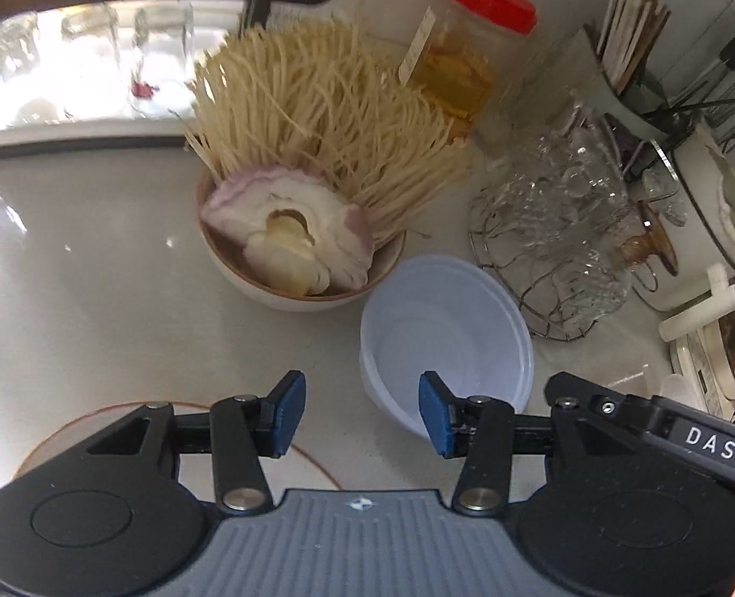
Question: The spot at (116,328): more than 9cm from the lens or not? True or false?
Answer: true

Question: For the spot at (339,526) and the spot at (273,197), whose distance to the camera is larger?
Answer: the spot at (273,197)

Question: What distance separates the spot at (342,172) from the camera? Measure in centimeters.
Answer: 20.0cm

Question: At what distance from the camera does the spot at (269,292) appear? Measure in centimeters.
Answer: 17.9cm

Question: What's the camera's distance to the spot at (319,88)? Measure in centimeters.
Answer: 18.0cm

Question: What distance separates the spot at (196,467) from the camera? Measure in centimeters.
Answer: 18.5cm

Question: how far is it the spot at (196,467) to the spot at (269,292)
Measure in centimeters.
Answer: 10.3cm

